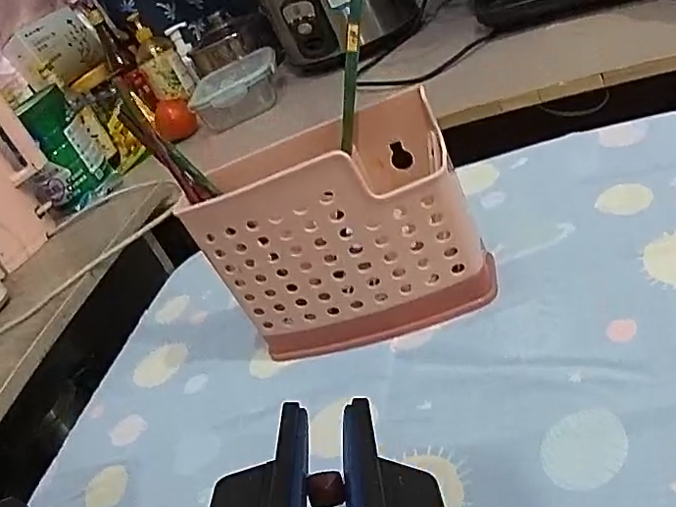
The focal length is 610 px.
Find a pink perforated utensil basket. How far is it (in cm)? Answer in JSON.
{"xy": [336, 253], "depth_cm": 40.5}
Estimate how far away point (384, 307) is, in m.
0.427
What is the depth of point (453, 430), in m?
0.338
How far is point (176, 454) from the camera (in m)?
0.437
